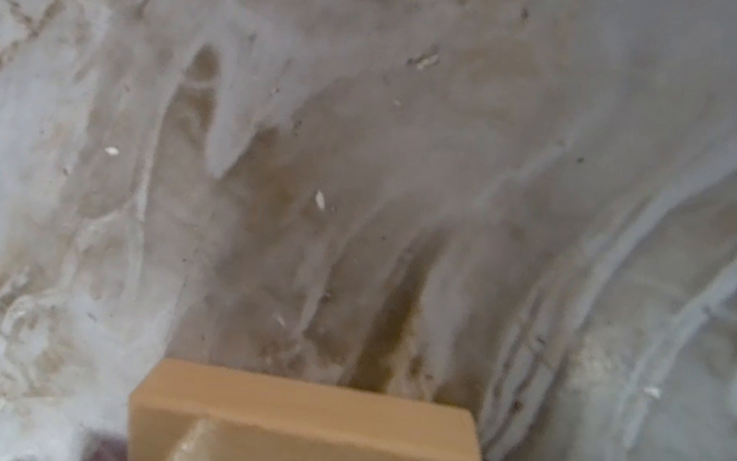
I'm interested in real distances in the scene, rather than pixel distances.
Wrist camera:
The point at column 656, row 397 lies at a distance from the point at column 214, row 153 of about 84 millimetres.
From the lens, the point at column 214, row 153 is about 91 millimetres away.
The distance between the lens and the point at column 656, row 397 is 96 millimetres.
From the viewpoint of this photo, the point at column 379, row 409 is 94 millimetres away.
